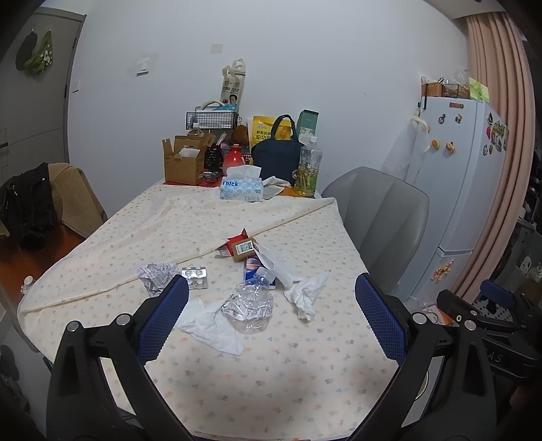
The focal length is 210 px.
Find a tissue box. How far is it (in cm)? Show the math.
Pixel: (242, 192)
Endpoints: (221, 183), (262, 183)
Span in the image = 262 - 221 = 41 px
Actual span ≈ 13.2 cm
Depth = focal length · actual span / span in the image = 210 · 13.2 / 41 = 67.6 cm
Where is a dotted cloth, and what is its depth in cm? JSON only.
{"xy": [271, 373], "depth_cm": 21.4}
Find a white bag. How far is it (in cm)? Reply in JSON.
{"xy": [274, 265], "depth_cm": 34.1}
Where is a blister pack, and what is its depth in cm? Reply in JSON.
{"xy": [195, 276], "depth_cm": 31.9}
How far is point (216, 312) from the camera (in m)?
0.279
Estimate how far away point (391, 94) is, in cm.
98.9
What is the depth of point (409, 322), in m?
0.062
